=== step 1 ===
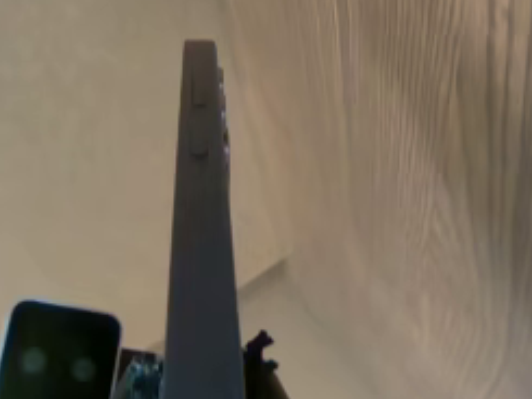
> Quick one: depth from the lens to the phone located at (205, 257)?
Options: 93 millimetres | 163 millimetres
93 millimetres
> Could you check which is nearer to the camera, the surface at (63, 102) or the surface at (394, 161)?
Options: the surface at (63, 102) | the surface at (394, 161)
the surface at (394, 161)
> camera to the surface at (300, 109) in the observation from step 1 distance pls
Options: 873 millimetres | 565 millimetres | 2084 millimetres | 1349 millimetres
565 millimetres
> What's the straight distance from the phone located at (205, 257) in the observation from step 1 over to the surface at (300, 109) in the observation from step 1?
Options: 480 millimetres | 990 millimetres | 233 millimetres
480 millimetres
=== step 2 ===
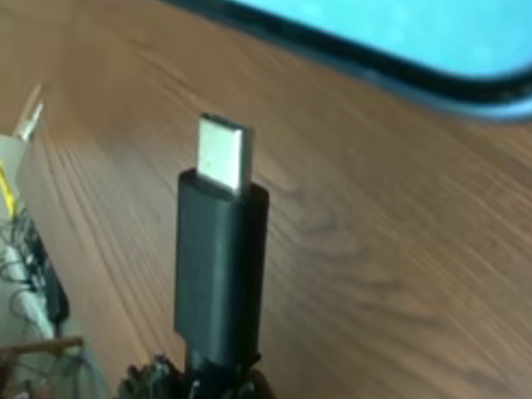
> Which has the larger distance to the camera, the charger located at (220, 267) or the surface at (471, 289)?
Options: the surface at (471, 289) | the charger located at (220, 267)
the surface at (471, 289)
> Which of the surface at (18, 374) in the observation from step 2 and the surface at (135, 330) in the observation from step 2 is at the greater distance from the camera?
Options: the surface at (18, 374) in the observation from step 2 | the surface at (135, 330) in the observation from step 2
the surface at (18, 374) in the observation from step 2
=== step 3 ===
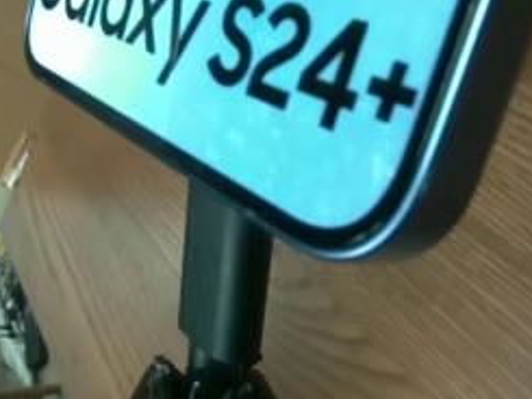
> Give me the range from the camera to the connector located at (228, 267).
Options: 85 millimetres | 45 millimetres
85 millimetres
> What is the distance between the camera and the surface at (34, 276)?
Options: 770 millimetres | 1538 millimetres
770 millimetres
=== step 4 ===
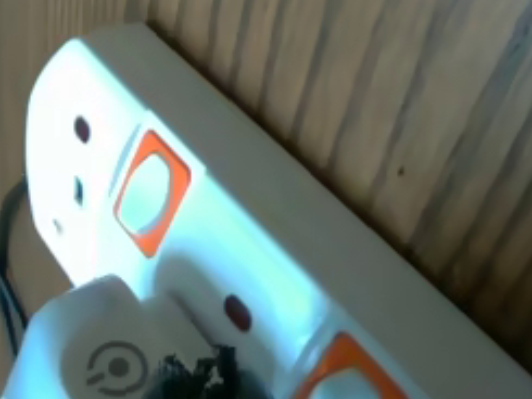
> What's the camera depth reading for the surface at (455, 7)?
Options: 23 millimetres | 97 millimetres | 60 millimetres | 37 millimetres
97 millimetres
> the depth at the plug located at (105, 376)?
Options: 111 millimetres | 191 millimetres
111 millimetres
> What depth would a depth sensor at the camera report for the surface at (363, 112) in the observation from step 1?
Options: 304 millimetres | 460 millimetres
460 millimetres
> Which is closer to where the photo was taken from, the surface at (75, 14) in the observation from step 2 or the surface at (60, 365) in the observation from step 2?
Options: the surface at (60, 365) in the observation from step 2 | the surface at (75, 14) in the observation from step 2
the surface at (75, 14) in the observation from step 2
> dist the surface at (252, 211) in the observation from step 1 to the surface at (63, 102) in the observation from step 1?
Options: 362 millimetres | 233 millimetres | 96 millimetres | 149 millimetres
362 millimetres
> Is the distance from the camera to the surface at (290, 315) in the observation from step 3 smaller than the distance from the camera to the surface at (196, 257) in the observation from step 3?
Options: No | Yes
No
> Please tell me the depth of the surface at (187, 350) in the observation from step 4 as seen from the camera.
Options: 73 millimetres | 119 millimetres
119 millimetres
